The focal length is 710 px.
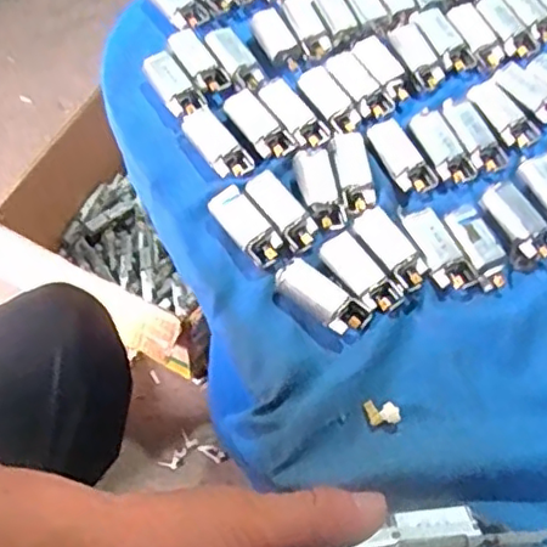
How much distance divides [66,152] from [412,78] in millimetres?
648

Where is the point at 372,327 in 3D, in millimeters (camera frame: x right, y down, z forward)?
(49, 27, 352)

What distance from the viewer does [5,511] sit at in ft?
0.871

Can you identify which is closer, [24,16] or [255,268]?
[255,268]

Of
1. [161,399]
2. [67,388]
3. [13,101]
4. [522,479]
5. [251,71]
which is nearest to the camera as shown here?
[522,479]

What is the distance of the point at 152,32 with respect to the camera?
0.426 metres

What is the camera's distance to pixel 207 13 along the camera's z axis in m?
0.442

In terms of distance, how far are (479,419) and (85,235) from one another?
2.695ft

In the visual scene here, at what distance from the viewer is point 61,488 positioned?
0.912ft

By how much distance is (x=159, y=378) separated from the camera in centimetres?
99.6

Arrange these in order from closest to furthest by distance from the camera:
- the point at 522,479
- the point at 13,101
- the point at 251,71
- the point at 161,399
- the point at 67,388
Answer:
1. the point at 522,479
2. the point at 251,71
3. the point at 67,388
4. the point at 161,399
5. the point at 13,101

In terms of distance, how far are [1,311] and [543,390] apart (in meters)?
0.383

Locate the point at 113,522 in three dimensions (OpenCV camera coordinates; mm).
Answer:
(-61, 95, 269)

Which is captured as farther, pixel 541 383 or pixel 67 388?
pixel 67 388

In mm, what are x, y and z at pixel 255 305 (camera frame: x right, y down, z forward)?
(-9, 16, 360)

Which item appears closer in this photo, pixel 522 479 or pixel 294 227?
pixel 522 479

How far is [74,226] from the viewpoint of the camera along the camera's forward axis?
1052 millimetres

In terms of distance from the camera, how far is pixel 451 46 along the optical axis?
16.98 inches

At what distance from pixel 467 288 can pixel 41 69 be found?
112.2cm

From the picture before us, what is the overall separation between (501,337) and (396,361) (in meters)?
0.056

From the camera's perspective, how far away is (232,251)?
377 mm

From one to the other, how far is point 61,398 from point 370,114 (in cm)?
28.7

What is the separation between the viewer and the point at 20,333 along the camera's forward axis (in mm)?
506
